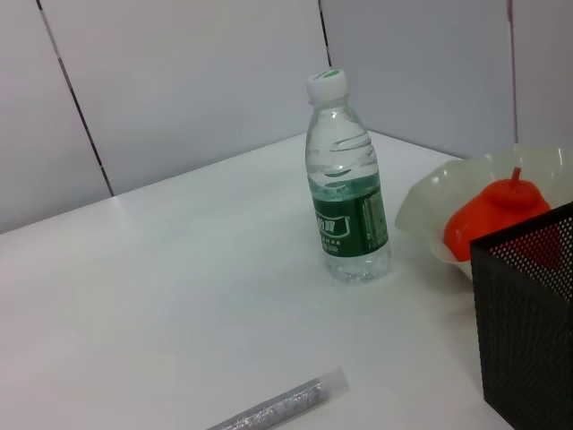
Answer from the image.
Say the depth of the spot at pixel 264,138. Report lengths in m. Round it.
Estimated at 0.92 meters.
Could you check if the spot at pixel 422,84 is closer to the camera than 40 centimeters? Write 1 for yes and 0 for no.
0
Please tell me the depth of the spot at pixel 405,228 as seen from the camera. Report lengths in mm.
I'd estimate 441 millimeters.
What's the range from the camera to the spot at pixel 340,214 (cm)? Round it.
Maybe 44 centimeters.
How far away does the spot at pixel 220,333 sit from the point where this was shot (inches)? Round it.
About 18 inches.
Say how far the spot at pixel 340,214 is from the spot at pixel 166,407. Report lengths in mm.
It comes to 196 millimeters.
